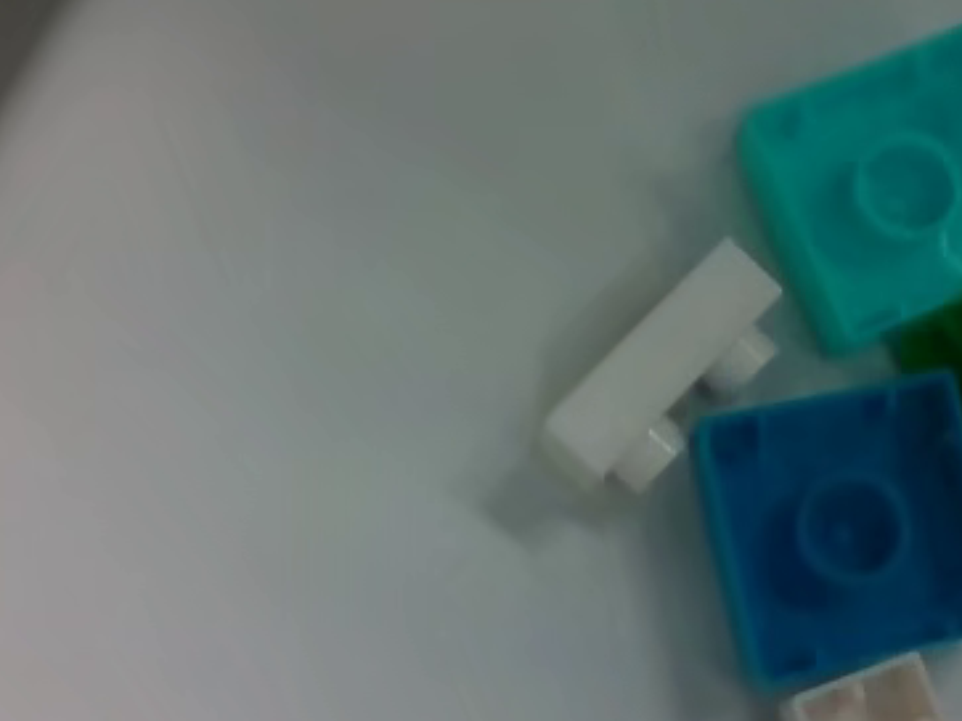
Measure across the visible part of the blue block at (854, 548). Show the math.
Real span ~ 3.2 cm
Edge pixels: (813, 396), (885, 659)
Apparent span = sqrt((885 - 813)**2 + (659 - 396)**2) = 273 px
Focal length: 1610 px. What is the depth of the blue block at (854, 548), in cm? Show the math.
Distance from the camera = focal length * real span / apparent span = 1610 * 3.2 / 273 = 18.9 cm
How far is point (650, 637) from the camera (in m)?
0.193
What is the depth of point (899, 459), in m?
0.192
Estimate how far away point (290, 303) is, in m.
0.197
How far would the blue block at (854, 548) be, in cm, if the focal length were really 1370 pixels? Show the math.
Distance from the camera = focal length * real span / apparent span = 1370 * 3.2 / 273 = 16.1 cm
